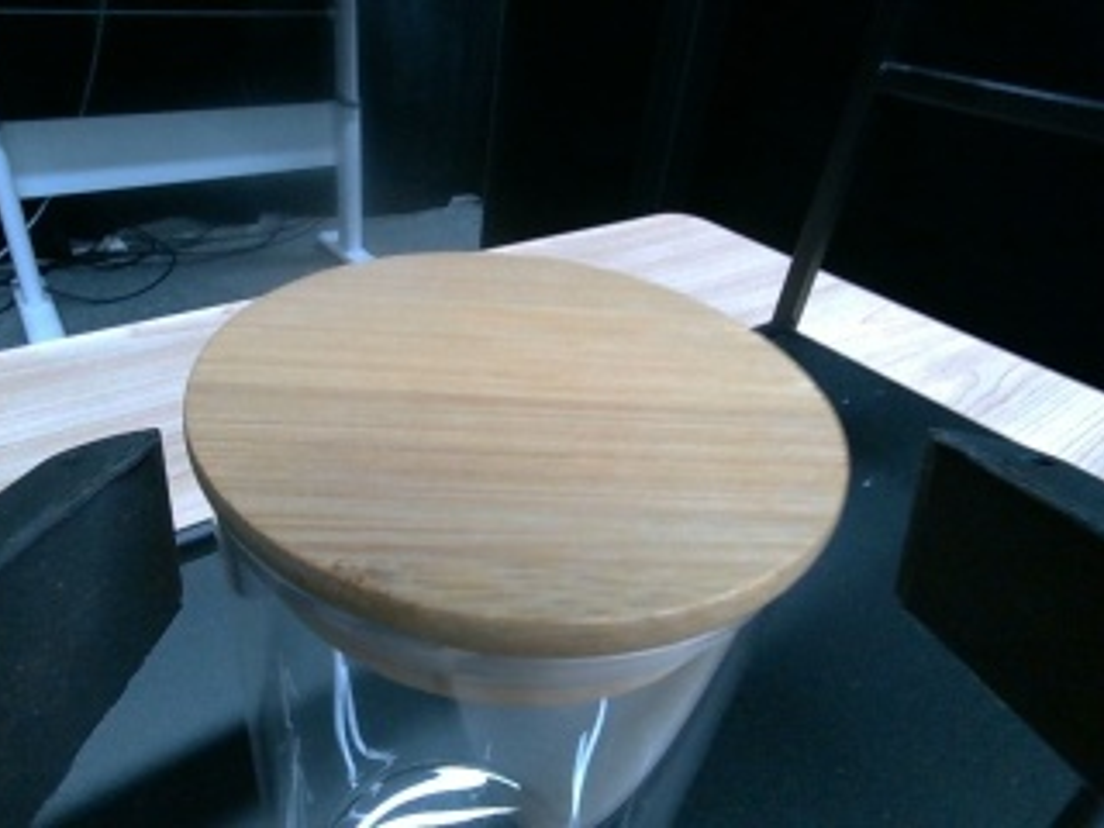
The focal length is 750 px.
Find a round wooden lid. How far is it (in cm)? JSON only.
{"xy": [515, 453], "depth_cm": 7.0}
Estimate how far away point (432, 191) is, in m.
2.360
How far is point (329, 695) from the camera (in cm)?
7.3
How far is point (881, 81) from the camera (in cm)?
30.4
